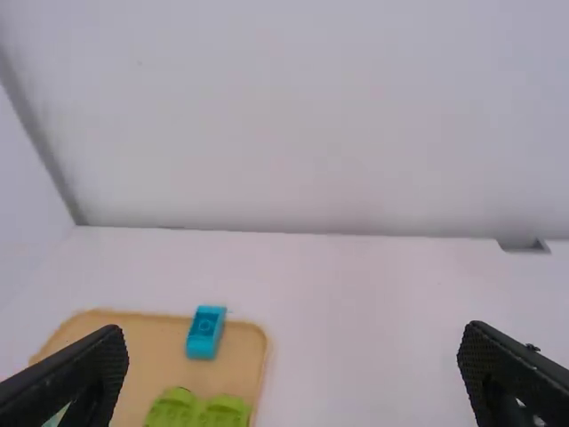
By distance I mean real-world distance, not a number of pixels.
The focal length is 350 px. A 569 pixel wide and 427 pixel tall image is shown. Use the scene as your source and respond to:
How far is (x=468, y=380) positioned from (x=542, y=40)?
0.458 meters

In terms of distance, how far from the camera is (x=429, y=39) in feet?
1.347

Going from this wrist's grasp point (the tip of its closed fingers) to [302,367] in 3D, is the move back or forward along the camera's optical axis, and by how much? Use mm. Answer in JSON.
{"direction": "forward", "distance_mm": 282}

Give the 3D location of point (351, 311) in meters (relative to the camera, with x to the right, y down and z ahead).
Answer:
(0.074, 0.119, 0.434)

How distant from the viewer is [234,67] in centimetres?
46.0

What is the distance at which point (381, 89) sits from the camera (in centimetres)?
45.0

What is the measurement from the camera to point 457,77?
0.429 meters

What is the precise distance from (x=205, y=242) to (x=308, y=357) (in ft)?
0.887

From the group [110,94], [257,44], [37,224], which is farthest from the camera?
[37,224]

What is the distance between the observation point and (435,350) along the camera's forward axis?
0.381m

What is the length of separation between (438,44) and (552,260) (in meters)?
0.337

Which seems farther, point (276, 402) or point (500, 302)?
point (500, 302)

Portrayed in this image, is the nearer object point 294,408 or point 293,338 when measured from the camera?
point 294,408

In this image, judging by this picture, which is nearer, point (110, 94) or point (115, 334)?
point (115, 334)

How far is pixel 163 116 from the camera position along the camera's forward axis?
1.683 ft

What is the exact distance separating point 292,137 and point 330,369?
12.29 inches

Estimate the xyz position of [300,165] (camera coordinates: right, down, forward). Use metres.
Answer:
(0.013, -0.079, 0.528)

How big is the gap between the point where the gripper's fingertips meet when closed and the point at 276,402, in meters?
0.295

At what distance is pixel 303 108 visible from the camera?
0.479 meters

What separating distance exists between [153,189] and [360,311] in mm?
396

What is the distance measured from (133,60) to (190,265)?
11.79 inches

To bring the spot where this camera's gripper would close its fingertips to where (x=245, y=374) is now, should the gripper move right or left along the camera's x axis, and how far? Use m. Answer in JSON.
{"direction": "left", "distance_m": 0.050}

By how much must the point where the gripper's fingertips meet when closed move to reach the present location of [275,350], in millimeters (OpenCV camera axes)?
(-20, 119, 301)

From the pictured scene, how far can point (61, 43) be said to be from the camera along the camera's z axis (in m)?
0.471

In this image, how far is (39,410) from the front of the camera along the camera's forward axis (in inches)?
2.51

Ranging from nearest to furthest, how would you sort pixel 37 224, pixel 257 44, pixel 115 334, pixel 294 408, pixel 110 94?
1. pixel 115 334
2. pixel 294 408
3. pixel 257 44
4. pixel 110 94
5. pixel 37 224

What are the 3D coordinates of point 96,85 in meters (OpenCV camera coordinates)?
(-0.284, -0.190, 0.499)
